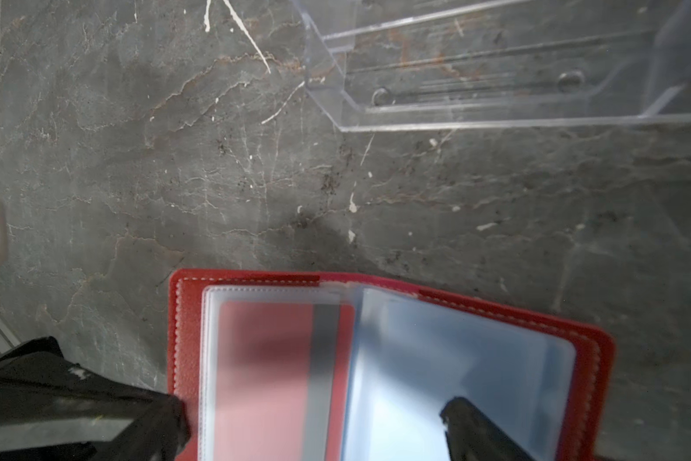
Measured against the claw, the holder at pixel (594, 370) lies right.
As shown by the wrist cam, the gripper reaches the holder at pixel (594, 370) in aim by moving up.
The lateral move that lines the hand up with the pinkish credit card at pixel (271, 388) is 15 millimeters left.
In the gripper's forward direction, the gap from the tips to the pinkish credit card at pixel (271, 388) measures 16 millimeters.
